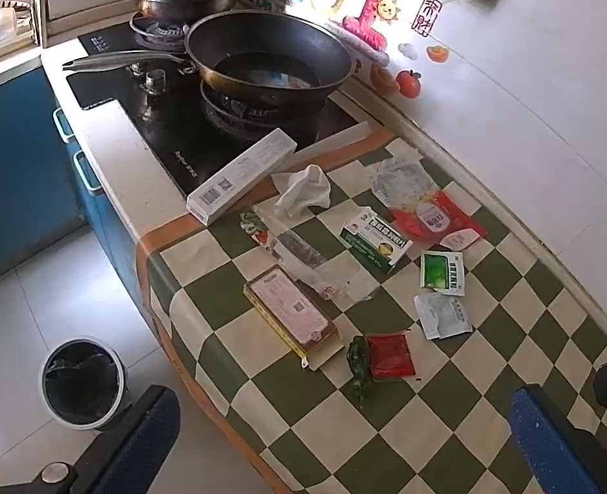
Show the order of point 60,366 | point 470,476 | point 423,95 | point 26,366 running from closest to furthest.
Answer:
point 470,476 → point 423,95 → point 60,366 → point 26,366

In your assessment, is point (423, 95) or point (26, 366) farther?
point (26, 366)

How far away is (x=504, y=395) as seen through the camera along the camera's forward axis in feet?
1.654

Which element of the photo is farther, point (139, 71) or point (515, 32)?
point (139, 71)

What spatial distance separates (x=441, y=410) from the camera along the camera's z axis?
474 mm

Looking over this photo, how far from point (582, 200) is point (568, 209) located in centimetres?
3.5

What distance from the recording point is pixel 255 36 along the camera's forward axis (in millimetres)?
740

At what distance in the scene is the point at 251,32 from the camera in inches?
28.88

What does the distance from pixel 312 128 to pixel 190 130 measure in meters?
0.235

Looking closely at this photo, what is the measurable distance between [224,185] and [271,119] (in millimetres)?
180

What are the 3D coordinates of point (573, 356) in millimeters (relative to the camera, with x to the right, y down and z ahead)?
(480, 192, 567)

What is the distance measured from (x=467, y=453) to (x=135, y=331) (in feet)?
3.679

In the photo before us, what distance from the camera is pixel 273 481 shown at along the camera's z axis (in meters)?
0.532

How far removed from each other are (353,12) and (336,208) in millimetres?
461

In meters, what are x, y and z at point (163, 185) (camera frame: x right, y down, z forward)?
(-0.225, -0.098, 0.600)

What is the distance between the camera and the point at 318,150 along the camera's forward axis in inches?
28.11

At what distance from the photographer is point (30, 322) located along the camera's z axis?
1154mm

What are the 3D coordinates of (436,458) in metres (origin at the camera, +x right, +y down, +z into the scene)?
(0.166, 0.270, 0.432)

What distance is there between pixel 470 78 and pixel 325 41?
0.982ft

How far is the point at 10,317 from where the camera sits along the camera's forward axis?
1139mm

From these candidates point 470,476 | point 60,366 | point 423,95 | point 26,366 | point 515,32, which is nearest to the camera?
point 470,476

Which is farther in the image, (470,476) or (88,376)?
(88,376)

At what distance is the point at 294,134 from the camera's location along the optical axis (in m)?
0.722
